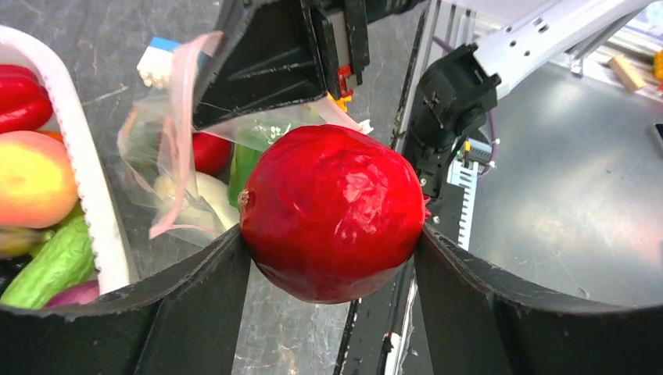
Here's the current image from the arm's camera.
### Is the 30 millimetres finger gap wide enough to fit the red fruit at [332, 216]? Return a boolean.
false

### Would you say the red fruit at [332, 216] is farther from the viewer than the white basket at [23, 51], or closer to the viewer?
closer

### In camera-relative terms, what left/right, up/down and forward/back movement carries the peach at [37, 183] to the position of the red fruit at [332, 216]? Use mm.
right by 222 millimetres, down by 13 millimetres and back by 141 millimetres

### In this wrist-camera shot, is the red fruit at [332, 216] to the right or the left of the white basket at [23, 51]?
right

